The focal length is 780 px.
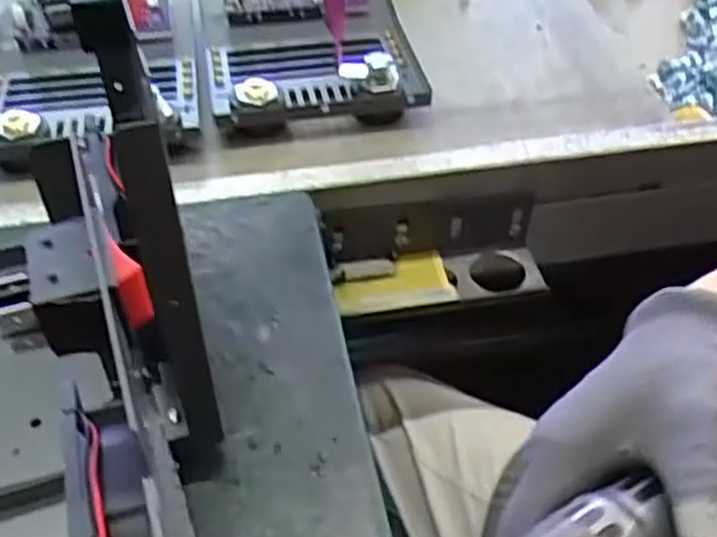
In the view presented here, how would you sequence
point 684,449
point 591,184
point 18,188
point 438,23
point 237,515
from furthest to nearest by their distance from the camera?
point 438,23, point 591,184, point 18,188, point 237,515, point 684,449

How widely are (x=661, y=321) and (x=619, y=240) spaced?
1.000ft

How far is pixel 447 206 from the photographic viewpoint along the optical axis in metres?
0.54

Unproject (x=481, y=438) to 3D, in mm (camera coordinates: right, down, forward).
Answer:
(90, 124, 569)

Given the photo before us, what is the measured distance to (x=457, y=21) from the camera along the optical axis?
652mm

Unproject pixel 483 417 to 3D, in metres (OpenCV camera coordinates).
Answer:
(0.095, 0.112, 0.587)

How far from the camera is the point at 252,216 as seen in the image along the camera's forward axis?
0.49m

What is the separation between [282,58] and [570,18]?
27.3 cm

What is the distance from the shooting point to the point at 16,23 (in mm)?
588

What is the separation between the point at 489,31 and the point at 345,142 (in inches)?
7.22

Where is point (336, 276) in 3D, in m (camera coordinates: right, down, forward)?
(-0.015, 0.006, 0.544)

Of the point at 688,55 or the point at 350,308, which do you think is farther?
the point at 688,55

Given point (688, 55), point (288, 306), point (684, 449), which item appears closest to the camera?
point (684, 449)

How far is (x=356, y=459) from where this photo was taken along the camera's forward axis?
370mm

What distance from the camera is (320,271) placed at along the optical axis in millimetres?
461

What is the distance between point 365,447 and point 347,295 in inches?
6.73

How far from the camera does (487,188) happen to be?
0.54 meters

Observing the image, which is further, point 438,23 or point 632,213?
point 438,23

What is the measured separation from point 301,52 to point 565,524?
1.448 feet

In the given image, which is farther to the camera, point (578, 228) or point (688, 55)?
point (688, 55)

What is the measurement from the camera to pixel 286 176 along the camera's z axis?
0.52m

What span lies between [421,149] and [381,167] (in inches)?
1.42

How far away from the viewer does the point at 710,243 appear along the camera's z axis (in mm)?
621
